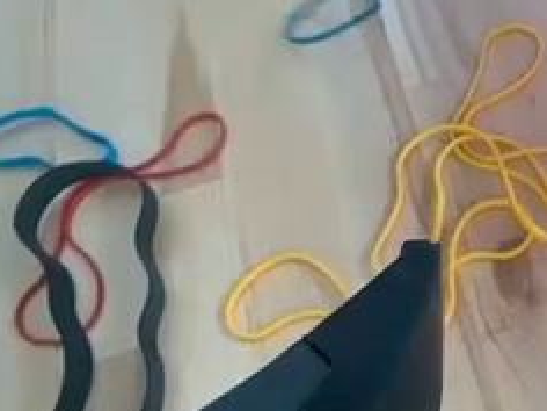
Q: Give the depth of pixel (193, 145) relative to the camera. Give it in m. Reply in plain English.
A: The distance between the lens and pixel (193, 145) is 0.386 metres.
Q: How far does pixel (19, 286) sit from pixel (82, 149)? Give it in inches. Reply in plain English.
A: Straight-line distance, pixel (82, 149) to pixel (19, 286): 2.8 inches.
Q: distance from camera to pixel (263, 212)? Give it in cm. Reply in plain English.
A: The depth of pixel (263, 212) is 35.7 centimetres.
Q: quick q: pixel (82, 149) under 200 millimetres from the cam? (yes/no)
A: No.
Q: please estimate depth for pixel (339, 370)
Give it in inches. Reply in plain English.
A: In this image, the depth of pixel (339, 370) is roughly 2.8 inches.
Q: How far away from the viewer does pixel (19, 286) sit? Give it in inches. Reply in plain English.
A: Pixel (19, 286) has a depth from the camera of 15.0 inches.
